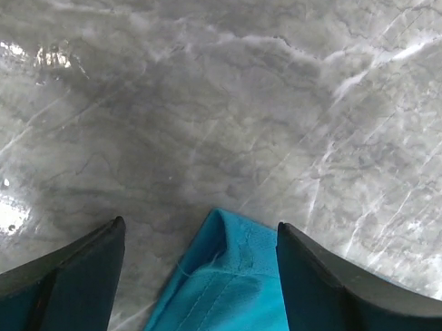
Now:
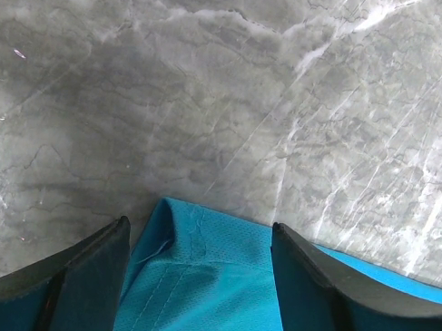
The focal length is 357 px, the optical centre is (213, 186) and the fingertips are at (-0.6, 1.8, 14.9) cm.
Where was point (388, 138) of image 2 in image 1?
[421, 165]
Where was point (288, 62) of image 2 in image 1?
[327, 86]
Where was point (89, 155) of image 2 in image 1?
[135, 165]
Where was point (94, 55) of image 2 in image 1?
[148, 73]
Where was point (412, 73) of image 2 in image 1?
out of view
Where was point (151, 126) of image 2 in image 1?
[194, 141]
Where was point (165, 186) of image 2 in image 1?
[203, 199]
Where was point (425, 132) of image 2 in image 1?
out of view
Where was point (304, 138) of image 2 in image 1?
[338, 160]
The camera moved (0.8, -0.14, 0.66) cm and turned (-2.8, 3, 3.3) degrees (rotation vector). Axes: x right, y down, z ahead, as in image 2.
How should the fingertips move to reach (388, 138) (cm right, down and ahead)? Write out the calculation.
Same point in image 1: (421, 165)
Lens distortion: small
Corrected for the turn = (421, 165) rotated by (2.8, -3, -3.3) degrees = (396, 137)
Disparity in x = 396 − 388 = 8 px, too small to triangulate
Depth by eye ≈ 19.8 cm
Right of the camera = (x − centre x) × depth ÷ focal length = (388 − 213) × 19.8 ÷ 357 = 9.7 cm
Down from the camera = (y − centre y) × depth ÷ focal length = (138 − 186) × 19.8 ÷ 357 = -2.7 cm
From the fingertips = (right, down, depth) − fingertips = (9.7, -2.7, 19.8) − (-0.6, 1.8, 14.9) = (10.3, -4.5, 4.9) cm
Between the fingers? no
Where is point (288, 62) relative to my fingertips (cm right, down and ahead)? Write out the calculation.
Same point in image 1: (327, 86)
Lens distortion: small, but the point shifts too little to triangulate reliably
Depth by eye ≈ 16.1 cm
Right of the camera = (x − centre x) × depth ÷ focal length = (288 − 213) × 16.1 ÷ 357 = 3.4 cm
Down from the camera = (y − centre y) × depth ÷ focal length = (62 − 186) × 16.1 ÷ 357 = -5.6 cm
From the fingertips = (right, down, depth) − fingertips = (3.4, -5.6, 16.1) − (-0.6, 1.8, 14.9) = (4.0, -7.4, 1.2) cm
Between the fingers? no
